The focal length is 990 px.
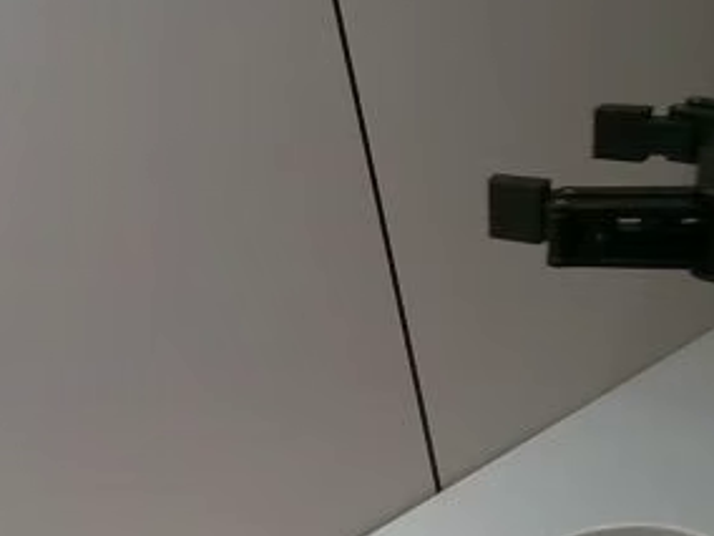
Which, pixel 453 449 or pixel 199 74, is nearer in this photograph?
pixel 199 74

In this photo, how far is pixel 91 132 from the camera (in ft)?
1.566

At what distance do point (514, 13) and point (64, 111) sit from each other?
0.959ft

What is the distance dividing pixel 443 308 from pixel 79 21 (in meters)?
0.284

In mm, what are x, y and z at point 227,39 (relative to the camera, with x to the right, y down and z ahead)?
(-68, -118, 515)

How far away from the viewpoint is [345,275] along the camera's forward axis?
22.86 inches

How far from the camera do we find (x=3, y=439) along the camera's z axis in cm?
47.0

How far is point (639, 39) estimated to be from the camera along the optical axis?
69.4 centimetres

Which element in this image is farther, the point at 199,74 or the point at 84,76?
the point at 199,74

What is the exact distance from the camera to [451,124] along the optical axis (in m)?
0.611

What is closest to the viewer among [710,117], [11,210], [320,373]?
[710,117]

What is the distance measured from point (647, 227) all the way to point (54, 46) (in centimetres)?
29.9

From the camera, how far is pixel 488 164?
633 millimetres

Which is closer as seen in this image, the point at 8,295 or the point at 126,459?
the point at 8,295

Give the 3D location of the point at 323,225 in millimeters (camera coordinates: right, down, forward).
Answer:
(-20, -24, 567)

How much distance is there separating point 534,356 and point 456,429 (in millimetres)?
77

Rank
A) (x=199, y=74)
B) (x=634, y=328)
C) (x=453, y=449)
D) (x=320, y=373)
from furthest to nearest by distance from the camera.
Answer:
(x=634, y=328)
(x=453, y=449)
(x=320, y=373)
(x=199, y=74)

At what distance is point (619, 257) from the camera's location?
28.5 centimetres

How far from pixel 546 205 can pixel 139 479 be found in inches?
12.32

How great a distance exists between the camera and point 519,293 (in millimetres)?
665

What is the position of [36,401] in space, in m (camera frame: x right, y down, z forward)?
(-0.160, 0.067, 0.478)

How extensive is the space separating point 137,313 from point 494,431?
0.276 m

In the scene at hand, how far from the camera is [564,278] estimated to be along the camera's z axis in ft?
2.259
